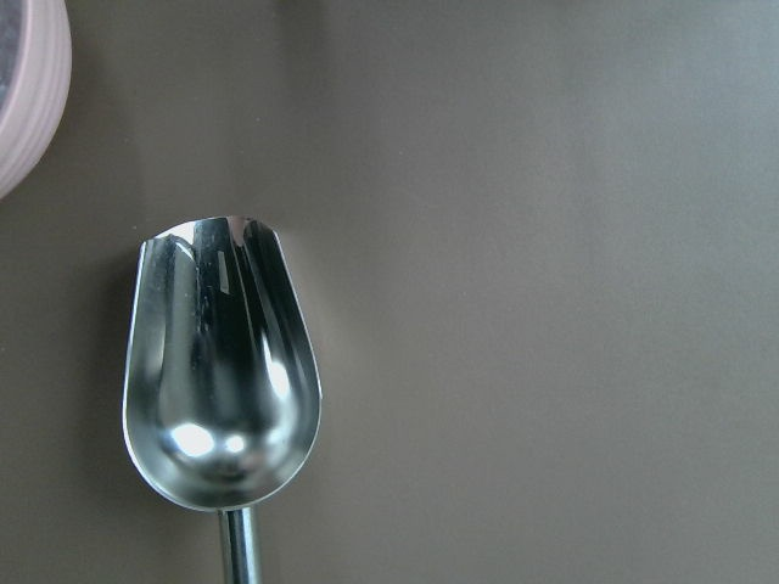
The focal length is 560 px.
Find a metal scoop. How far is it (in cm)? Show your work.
Position in the image: (223, 396)
Endpoints: (214, 510), (235, 216)
Apparent size = sqrt((235 - 214)^2 + (510 - 216)^2) = 295 px
Actual size: about 15.3 cm
Distance = focal length * actual size / apparent size = 560 * 15.3 / 295 = 29.0 cm
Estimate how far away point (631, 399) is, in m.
0.326
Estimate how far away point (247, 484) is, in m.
0.289
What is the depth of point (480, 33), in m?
0.310
